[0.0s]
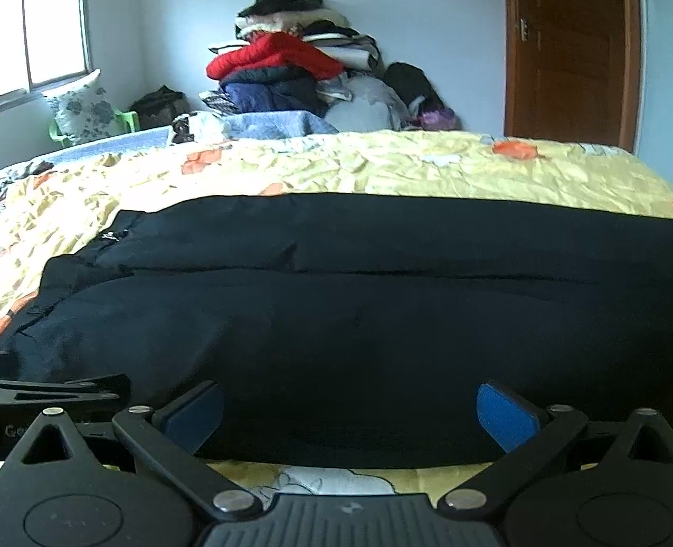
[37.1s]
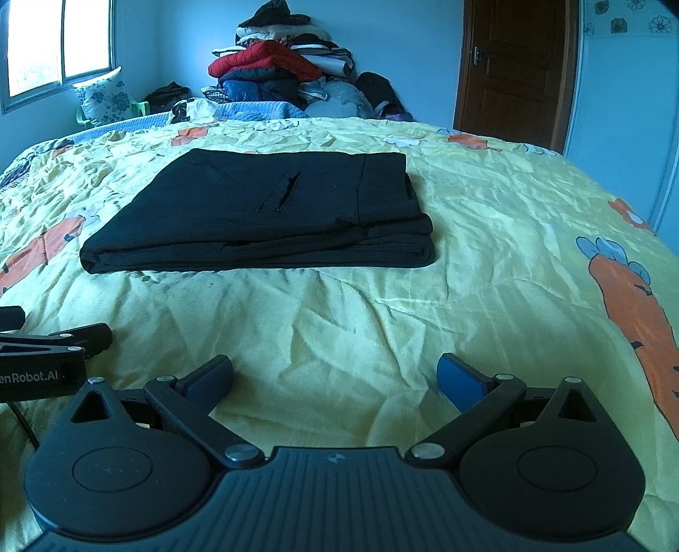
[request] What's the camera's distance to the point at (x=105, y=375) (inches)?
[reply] 5.2
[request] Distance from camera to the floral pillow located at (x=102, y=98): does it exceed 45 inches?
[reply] yes
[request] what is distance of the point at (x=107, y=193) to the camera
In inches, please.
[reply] 13.3
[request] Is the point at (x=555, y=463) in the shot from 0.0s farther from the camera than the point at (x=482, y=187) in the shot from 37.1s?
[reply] no
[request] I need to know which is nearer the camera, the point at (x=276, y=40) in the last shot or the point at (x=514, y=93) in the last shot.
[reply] point at (x=276, y=40) in the last shot
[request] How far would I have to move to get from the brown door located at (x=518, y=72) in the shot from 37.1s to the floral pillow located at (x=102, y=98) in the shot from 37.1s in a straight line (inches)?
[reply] 118.3
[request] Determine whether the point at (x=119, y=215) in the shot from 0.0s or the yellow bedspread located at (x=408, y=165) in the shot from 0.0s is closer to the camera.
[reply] point at (x=119, y=215) in the shot from 0.0s
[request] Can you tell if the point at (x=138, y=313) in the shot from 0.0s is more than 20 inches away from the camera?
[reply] no
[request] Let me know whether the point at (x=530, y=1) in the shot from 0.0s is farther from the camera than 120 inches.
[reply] no
